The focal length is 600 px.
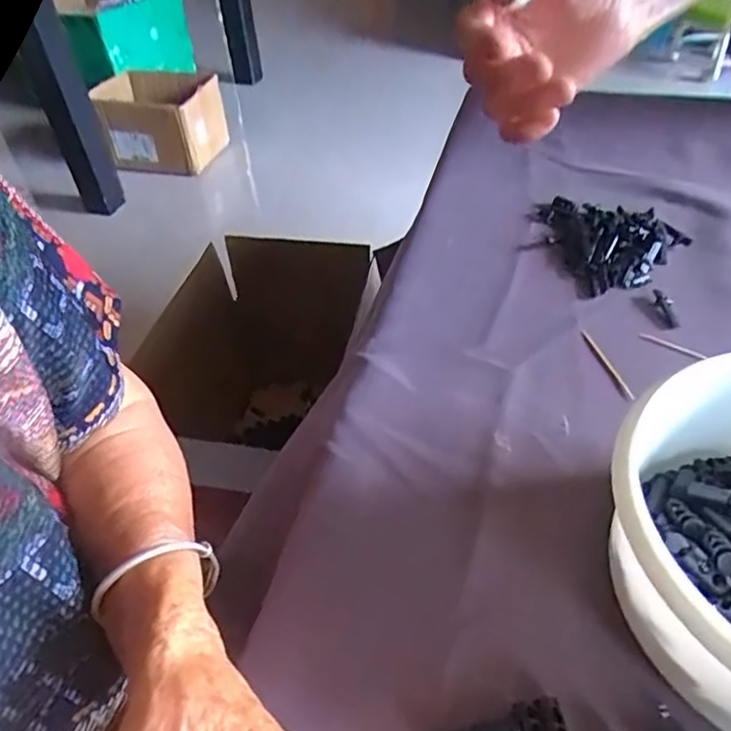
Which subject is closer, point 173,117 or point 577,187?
point 577,187

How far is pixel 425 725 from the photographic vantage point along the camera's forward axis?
0.789 feet

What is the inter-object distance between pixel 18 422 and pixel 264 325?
755 mm

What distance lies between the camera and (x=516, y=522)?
0.301 m

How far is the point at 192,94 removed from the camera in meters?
1.509

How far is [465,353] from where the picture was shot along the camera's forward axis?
39.1 centimetres

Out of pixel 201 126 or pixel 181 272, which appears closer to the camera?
pixel 201 126

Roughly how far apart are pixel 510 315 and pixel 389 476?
0.238 metres

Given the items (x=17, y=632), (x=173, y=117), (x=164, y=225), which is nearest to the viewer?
(x=17, y=632)

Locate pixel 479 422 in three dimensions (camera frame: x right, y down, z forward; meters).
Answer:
(0.065, 0.033, 0.345)

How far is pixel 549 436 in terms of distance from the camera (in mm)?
334

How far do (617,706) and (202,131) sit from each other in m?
1.591

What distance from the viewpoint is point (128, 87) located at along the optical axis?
1555mm

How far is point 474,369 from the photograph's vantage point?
375 mm

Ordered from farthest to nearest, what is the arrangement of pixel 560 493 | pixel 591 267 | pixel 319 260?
pixel 319 260 → pixel 591 267 → pixel 560 493

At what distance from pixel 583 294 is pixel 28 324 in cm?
34.8

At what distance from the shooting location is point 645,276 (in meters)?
0.429

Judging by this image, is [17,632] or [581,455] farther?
[581,455]

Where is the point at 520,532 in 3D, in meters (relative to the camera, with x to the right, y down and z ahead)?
(0.076, 0.082, 0.297)

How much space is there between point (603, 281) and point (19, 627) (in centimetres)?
39.4

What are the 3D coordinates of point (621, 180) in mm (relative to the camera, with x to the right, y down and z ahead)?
(224, -162, 527)

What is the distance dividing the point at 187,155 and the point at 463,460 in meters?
1.441

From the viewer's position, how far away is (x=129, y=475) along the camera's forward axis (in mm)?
303
